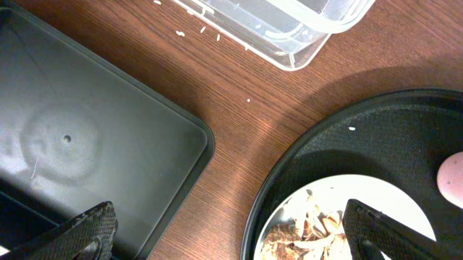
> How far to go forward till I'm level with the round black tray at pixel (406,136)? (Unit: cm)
15.0 centimeters
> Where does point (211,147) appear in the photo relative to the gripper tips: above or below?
above
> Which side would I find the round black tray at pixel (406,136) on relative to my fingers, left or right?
right
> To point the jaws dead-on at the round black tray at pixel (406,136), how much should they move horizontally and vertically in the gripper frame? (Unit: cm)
right 18.6 centimeters and down 4.3 centimeters
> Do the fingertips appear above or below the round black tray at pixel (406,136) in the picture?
below
